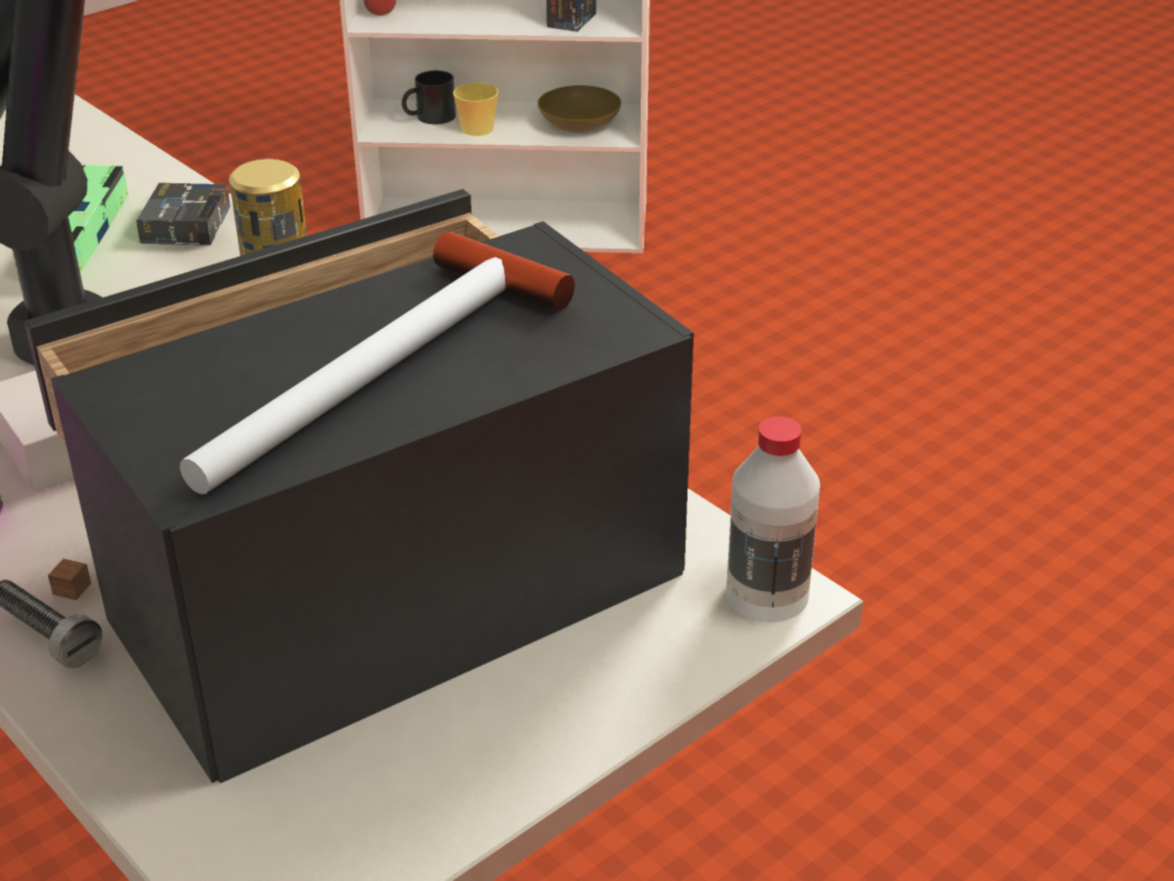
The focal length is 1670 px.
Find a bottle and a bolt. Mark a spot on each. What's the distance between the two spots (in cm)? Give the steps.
Bottle: at (772, 527), depth ≈ 119.0 cm
Bolt: at (61, 630), depth ≈ 118.7 cm
Offset in the image plane ≈ 51.3 cm
Depth offset = 119.0 - 118.7 = 0.3 cm
Distance = √(offset in the image plane² + depth offset²) = √(51.3² + 0.3²) = 51.3 cm
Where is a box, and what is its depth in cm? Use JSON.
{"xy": [183, 213], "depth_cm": 171.0}
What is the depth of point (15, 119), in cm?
139.9
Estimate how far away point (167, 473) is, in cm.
103.6
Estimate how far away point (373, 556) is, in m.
1.092
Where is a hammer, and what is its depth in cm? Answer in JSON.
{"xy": [380, 352], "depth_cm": 110.7}
